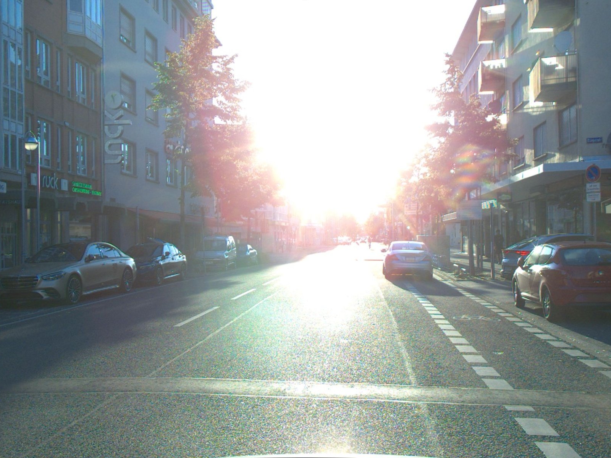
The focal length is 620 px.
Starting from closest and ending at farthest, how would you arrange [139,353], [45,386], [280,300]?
[45,386]
[139,353]
[280,300]

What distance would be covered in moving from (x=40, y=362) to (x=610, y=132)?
21.6 m

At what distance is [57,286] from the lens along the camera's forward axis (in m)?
14.9

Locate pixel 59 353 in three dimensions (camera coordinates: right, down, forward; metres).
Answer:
(-3.67, 1.78, 9.18)

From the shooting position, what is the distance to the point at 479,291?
2058 cm

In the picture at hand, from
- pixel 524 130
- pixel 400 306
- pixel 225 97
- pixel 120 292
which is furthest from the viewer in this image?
pixel 524 130

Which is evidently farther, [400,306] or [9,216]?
[9,216]

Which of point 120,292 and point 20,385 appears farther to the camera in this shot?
point 120,292

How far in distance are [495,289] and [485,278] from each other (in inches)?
217

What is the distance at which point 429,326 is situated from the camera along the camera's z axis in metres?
11.7

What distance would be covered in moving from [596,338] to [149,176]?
90.0ft

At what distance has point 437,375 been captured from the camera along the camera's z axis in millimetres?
7490

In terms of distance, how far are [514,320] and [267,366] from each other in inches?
274

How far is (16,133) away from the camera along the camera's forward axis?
65.5 ft

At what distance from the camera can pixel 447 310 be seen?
14683 millimetres

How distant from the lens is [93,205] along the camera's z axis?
2618cm

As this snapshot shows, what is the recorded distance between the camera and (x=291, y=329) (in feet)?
36.4

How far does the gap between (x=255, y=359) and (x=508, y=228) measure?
3060 centimetres

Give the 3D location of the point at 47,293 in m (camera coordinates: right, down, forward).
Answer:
(-6.10, 1.46, 14.56)

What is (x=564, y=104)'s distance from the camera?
1004 inches

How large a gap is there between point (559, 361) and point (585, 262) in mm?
3648

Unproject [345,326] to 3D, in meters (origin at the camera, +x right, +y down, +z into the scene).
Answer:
(0.75, 1.73, 11.57)

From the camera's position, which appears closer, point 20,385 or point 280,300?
point 20,385
